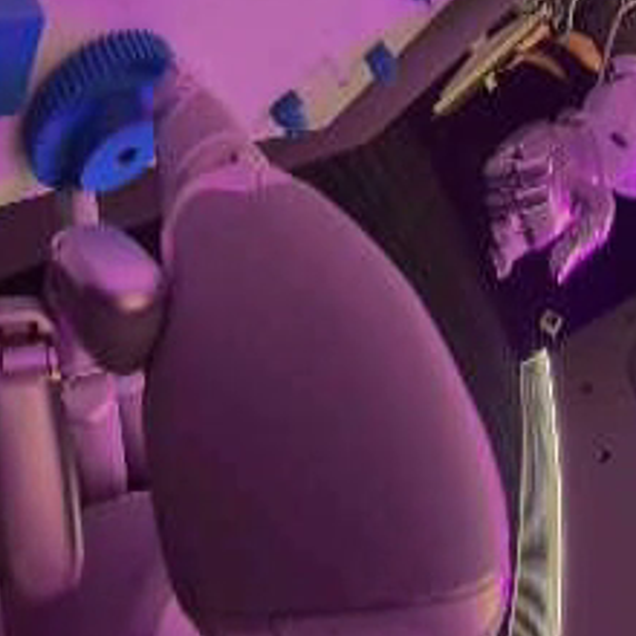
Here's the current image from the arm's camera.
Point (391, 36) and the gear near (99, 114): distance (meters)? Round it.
0.26 m
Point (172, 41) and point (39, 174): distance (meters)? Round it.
0.06 m
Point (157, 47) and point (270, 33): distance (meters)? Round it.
0.07 m
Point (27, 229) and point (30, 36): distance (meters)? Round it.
0.15 m
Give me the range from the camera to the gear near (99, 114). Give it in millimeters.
95 mm
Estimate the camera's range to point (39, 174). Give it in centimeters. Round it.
10 cm
